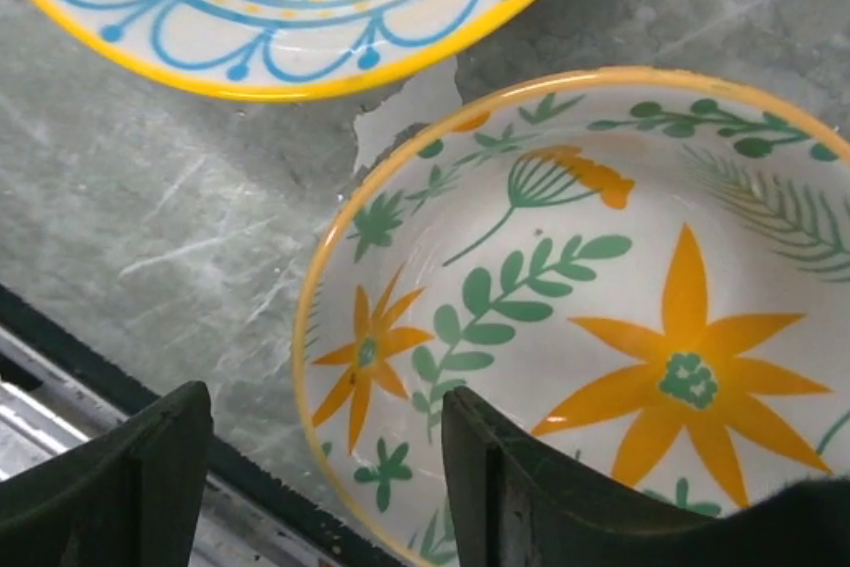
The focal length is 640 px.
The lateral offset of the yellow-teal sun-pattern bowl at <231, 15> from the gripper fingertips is 2 centimetres to the left.
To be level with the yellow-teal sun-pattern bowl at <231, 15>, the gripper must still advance 3 centimetres.
